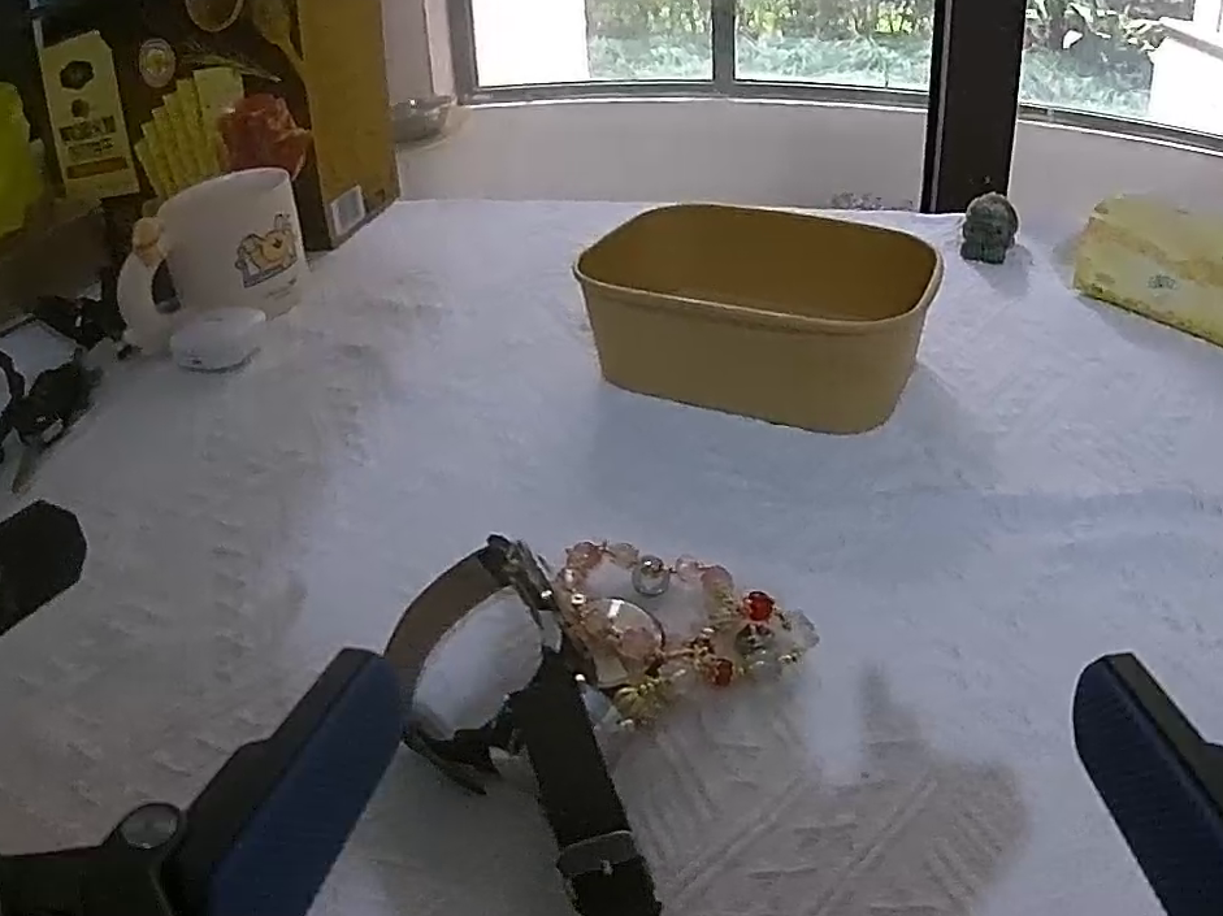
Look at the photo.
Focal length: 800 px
In image coordinates where x increases rightward, what sign, negative or positive, does the horizontal displacement from the white mug to the black-strapped watch have? positive
If the camera swivels sideways, in which direction, right or left, does the white mug get centred before it is lost? left
If they were exactly equal in size, which would fill more of the frame: the white mug or the black-strapped watch? the black-strapped watch
By the rule that equal-sized things look smaller with distance, which of two equal-sized objects at these positions would seem smallest, the white mug or the black-strapped watch? the white mug
